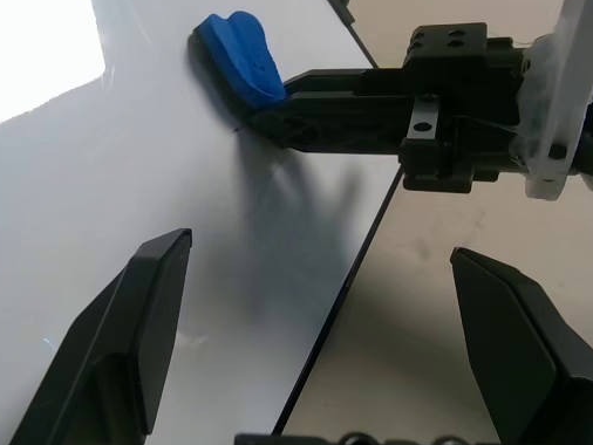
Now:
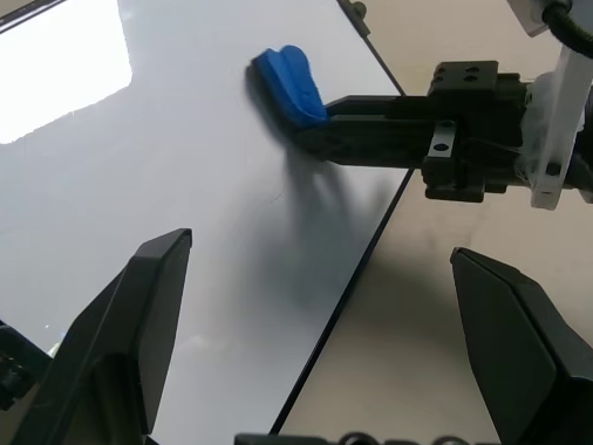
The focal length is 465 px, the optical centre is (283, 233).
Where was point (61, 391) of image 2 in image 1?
on the gripper
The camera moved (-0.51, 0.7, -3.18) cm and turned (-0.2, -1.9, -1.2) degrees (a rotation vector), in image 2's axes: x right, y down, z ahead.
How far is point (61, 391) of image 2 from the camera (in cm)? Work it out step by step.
Match in image 1: it moves with the camera, so can't triangulate
Depth ≈ 6.9 cm
